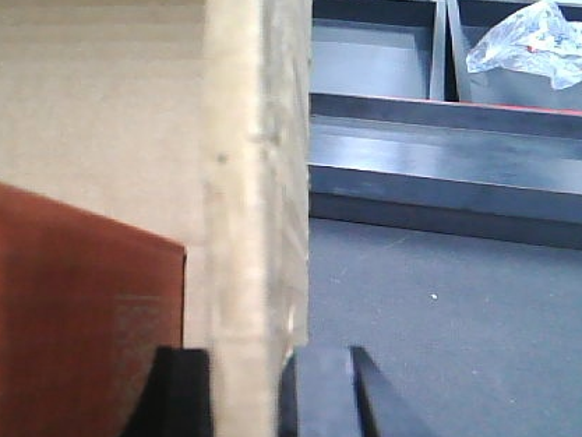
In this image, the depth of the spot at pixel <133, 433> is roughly 91 millimetres.
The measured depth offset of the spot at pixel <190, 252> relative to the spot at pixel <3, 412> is 164 millimetres.
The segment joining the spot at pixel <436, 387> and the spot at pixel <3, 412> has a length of 579 millimetres.
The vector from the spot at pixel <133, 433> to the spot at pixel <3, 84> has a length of 237 millimetres.
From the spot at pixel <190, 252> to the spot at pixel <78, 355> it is 136 millimetres.
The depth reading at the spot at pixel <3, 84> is 287 millimetres.
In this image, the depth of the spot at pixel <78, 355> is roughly 132 millimetres.
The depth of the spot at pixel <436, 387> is 640 millimetres.
